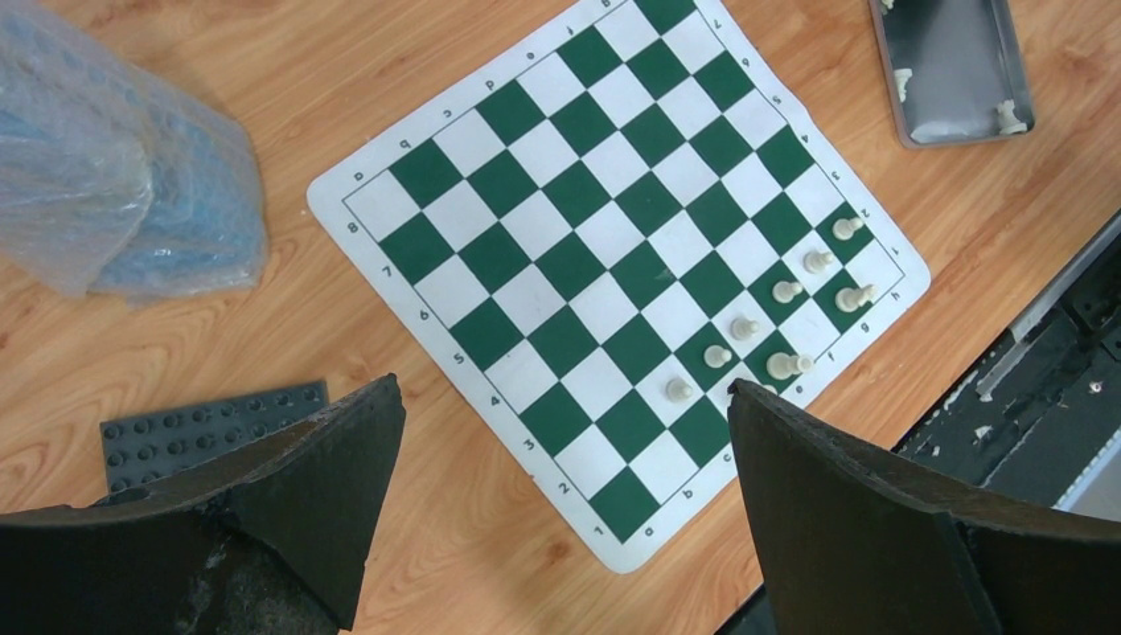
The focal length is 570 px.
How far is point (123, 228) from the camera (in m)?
0.27
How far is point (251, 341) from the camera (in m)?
0.36
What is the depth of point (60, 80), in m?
0.23
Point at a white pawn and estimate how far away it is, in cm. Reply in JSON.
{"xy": [788, 290], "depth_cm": 41.4}
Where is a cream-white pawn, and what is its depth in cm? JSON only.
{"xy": [784, 364], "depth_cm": 40.9}
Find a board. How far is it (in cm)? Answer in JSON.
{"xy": [578, 214], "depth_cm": 40.3}
